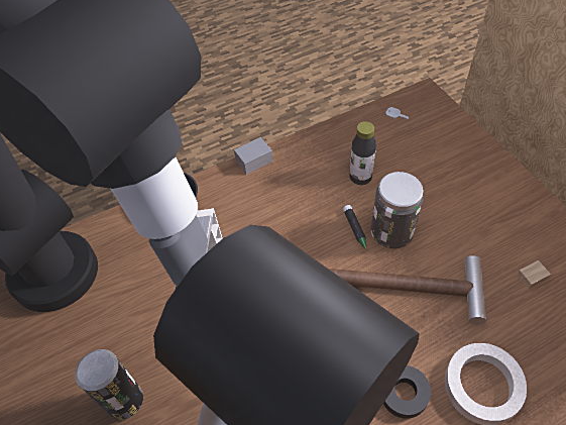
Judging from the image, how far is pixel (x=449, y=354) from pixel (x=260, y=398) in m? 0.62 m.
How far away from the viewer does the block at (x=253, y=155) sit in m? 1.03 m.
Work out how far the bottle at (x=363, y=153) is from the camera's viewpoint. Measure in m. 0.95 m.
